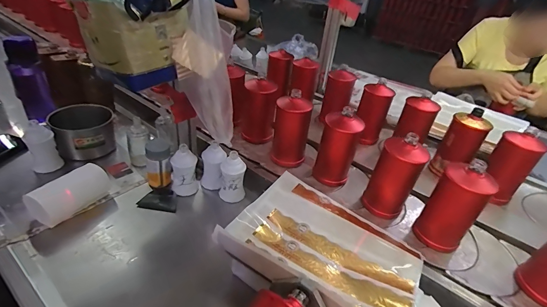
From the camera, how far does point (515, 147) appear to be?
662 millimetres

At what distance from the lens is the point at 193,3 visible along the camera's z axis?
51.9 centimetres

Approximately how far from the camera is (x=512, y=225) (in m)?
0.685

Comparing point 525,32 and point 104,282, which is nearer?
point 104,282

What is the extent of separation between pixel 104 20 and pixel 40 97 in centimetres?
56.8

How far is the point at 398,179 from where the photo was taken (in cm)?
60.5

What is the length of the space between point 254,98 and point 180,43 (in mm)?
374

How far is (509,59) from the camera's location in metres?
1.114

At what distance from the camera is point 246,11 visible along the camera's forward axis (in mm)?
1907

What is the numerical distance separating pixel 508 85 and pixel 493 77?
0.056 metres

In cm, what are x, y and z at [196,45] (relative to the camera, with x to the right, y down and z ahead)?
(-13.8, -19.3, 52.8)

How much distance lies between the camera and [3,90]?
4.280 ft

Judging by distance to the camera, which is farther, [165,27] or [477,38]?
[477,38]

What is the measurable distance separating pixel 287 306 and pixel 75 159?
645 mm

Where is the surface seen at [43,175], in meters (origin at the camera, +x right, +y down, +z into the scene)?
(-0.530, 0.052, 0.678)

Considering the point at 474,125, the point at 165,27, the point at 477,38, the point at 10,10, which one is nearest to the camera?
the point at 165,27

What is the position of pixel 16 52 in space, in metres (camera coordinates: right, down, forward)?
(-0.650, -0.256, 0.745)

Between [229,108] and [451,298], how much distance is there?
52.5 cm

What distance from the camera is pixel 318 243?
54.8 cm

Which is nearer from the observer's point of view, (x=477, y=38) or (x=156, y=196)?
(x=156, y=196)

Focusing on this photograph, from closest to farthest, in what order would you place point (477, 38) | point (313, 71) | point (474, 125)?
point (474, 125) → point (313, 71) → point (477, 38)

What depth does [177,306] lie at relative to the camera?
0.497 m

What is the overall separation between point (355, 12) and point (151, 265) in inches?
40.34
